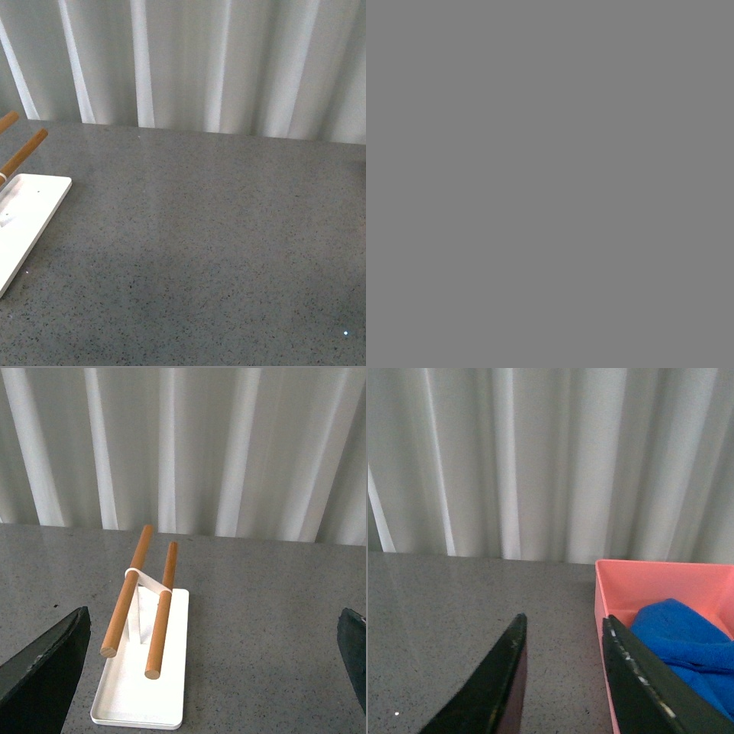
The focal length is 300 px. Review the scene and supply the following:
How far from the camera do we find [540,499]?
2.174ft

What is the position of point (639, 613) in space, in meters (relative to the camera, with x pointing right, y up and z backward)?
(0.142, -0.100, -0.495)

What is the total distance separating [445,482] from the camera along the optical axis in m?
0.628

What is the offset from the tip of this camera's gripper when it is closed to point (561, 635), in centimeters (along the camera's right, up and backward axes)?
(1.6, -11.8, -40.4)

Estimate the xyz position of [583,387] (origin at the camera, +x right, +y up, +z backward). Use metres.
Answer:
(0.058, 0.298, -0.556)

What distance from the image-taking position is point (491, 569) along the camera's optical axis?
682mm

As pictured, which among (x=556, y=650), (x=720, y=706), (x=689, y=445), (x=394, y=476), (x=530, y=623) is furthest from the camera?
(x=394, y=476)

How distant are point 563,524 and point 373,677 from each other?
1.581 ft

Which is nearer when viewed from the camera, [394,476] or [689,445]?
[689,445]

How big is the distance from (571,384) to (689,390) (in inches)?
8.14

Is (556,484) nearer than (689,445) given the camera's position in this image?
No

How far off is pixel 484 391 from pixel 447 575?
385mm

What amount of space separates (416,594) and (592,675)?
37.5 centimetres

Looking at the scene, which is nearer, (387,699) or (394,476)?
(387,699)

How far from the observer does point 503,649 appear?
7.9cm

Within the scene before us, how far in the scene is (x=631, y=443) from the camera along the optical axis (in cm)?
61.5

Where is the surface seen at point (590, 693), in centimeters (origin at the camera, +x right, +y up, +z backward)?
(5.3, -19.3, -41.1)

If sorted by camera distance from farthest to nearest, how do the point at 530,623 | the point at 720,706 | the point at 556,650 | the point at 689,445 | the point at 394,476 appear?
the point at 394,476 > the point at 689,445 > the point at 530,623 > the point at 556,650 > the point at 720,706

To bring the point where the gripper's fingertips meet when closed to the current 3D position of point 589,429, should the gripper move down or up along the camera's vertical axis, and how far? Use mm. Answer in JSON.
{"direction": "up", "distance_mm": 255}

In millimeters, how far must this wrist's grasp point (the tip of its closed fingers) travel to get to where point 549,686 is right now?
358

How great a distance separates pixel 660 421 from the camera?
59.4 centimetres

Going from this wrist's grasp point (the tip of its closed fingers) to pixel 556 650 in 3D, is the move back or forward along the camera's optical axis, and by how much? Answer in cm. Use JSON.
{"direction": "forward", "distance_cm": 37.5}

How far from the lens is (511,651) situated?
80 mm

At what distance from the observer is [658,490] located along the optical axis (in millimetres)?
646

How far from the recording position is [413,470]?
2.184ft

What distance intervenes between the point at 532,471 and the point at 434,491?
0.789 ft

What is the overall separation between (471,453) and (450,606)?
0.320 metres
